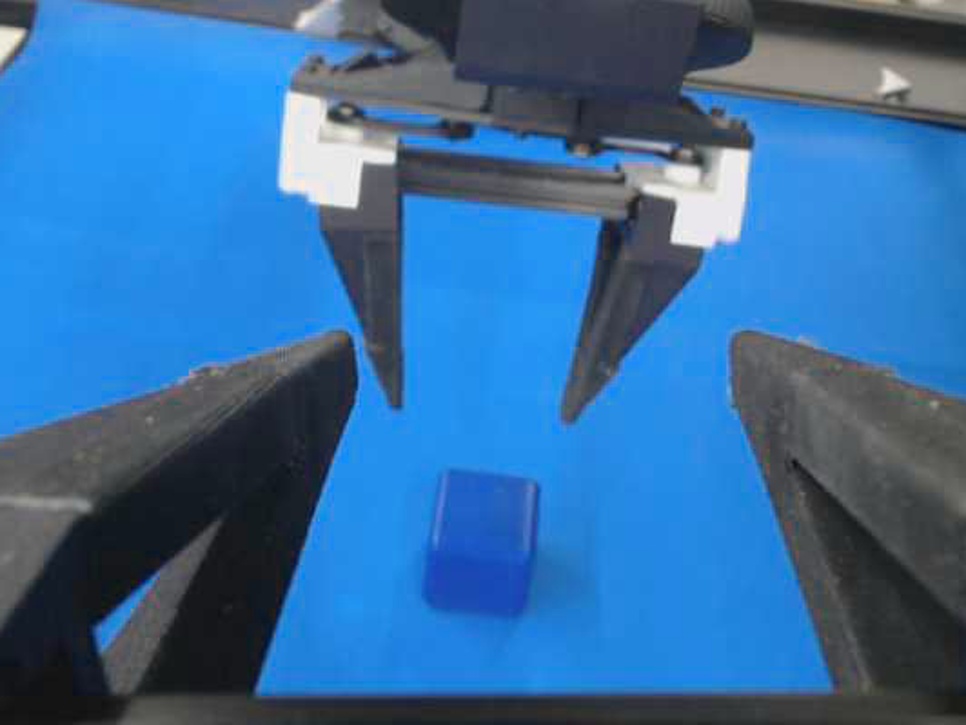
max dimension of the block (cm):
5.4
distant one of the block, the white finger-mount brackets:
block
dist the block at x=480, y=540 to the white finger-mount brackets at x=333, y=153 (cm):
17.8
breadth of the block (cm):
3.9
